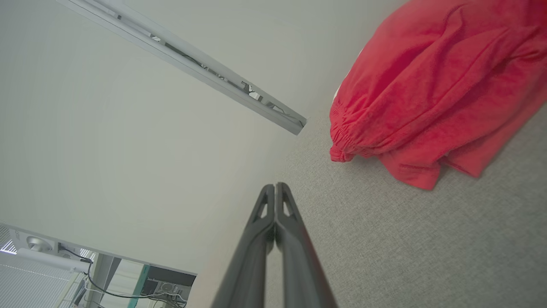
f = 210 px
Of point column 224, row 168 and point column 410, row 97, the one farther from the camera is point column 224, row 168.
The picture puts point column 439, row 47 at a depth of 15.8 cm.
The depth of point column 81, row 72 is 61.1 cm.
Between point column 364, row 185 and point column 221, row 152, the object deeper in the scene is point column 221, row 152.
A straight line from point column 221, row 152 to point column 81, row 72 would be 48.1 cm long.
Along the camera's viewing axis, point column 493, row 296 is 12.1 cm out.
